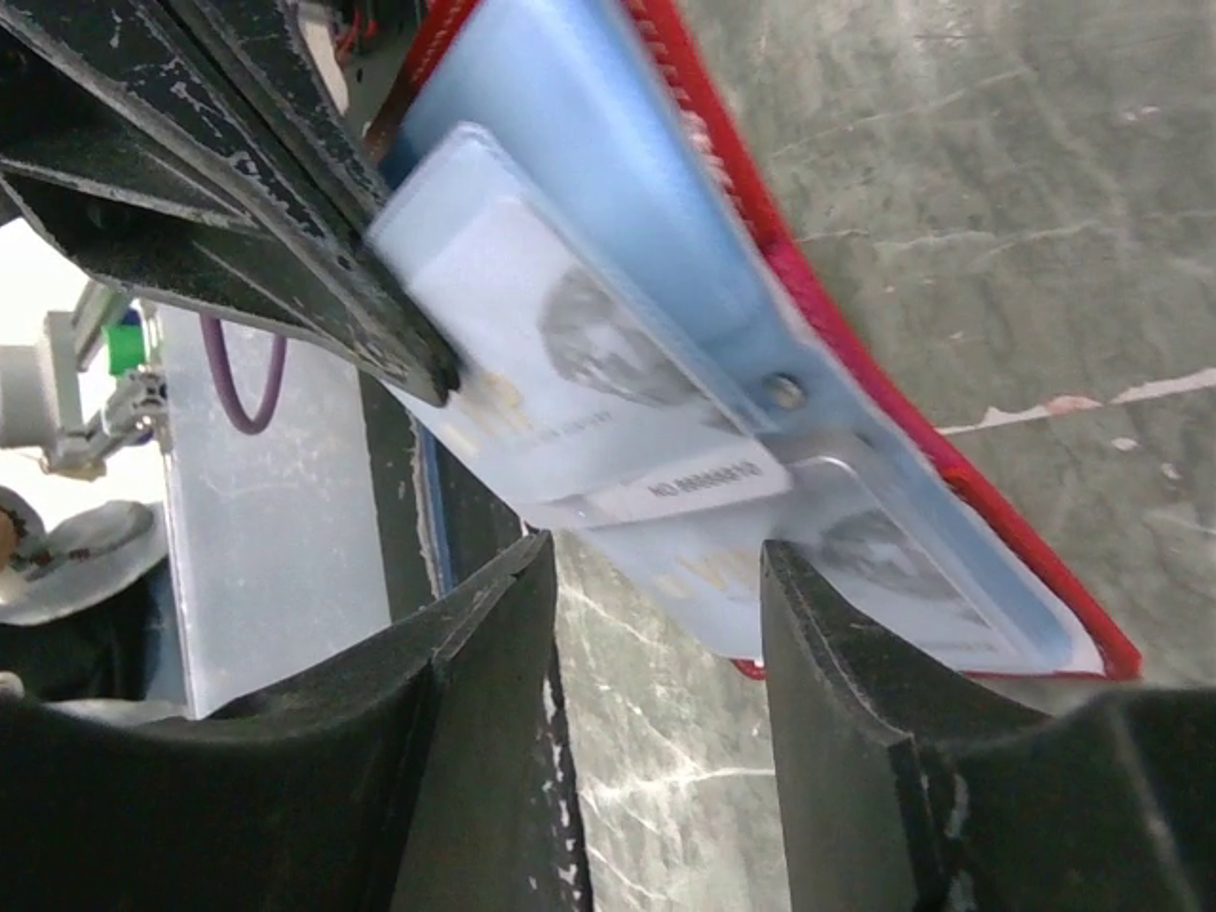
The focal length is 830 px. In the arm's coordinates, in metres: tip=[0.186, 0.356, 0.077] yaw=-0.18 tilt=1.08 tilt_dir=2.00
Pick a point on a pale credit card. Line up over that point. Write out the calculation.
Pale credit card: pixel (626, 407)
Where the gripper would land: (692, 549)
Offset right in the image ≈ 0.015 m (measured in the arm's xy plane; from this camera angle, the point appears left of the landing spot)
Offset up in the image ≈ 0.027 m
Image right, in the arm's axes = (cos(yaw), sin(yaw)) = (cos(-0.18), sin(-0.18)) = (0.984, -0.179)
Image up, in the arm's axes = (-sin(yaw), cos(yaw)) = (0.179, 0.984)
Move = offset right × image right + offset up × image up = 0.015 × (0.984, -0.179) + 0.027 × (0.179, 0.984) = (0.020, 0.024) m
Goal = tip + move = (0.186, 0.356) + (0.020, 0.024) = (0.206, 0.380) m
Distance to move = √(0.020² + 0.024²) = 0.031 m
Already lined up (within 0.02 m)? 0.031 ≥ 0.02, so no
